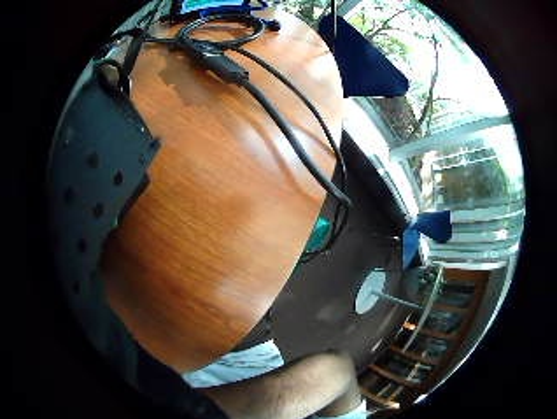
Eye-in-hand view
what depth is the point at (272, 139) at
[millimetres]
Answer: 84 mm
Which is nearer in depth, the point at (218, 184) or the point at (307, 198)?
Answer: the point at (218, 184)
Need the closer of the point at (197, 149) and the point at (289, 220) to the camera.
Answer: the point at (197, 149)
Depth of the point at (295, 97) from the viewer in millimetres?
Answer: 88 mm
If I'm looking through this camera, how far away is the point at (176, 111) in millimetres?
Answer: 60 mm
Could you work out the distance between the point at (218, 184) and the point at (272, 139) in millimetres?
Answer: 47 mm
